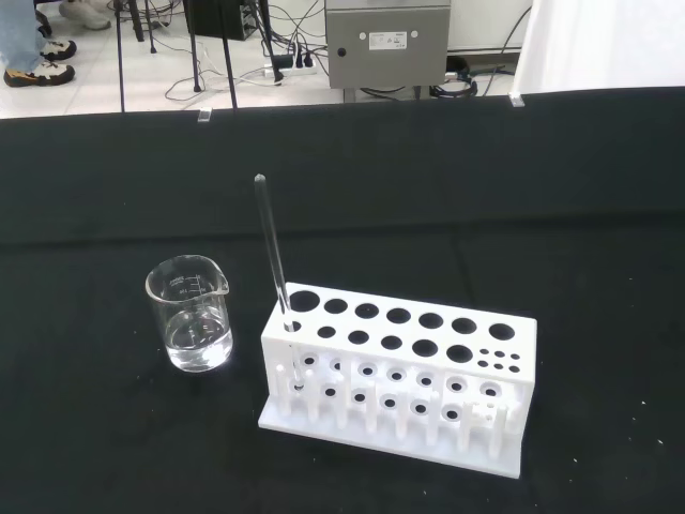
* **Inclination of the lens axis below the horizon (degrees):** 40
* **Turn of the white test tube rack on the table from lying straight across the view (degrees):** 15
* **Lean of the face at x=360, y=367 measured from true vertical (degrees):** 6
